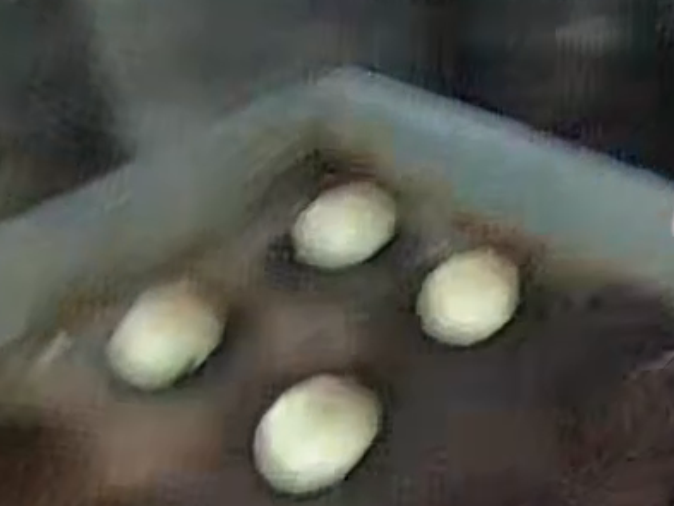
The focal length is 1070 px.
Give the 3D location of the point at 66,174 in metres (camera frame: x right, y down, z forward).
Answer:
(-0.509, -0.155, 2.138)

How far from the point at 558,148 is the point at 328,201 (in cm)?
15.9

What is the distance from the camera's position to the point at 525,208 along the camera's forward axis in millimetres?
639

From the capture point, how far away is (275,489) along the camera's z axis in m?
0.545

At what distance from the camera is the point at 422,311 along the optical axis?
0.626 meters

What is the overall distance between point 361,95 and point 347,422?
0.285 m

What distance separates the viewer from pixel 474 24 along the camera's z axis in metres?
1.522

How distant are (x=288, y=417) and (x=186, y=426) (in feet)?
0.281

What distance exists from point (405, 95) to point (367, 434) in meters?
0.270

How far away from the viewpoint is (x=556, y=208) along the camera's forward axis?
62.4 centimetres

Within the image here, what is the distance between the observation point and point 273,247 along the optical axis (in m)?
0.690

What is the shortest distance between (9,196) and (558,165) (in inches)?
62.80

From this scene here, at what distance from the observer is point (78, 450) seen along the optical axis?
60.2 cm

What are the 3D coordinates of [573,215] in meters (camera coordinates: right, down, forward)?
(0.139, -0.022, 0.617)

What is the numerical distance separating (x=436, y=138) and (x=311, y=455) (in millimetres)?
245

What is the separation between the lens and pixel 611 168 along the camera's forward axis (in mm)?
609

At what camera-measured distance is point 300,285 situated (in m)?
0.694

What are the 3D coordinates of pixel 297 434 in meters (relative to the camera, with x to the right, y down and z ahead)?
(-0.018, 0.090, 0.552)
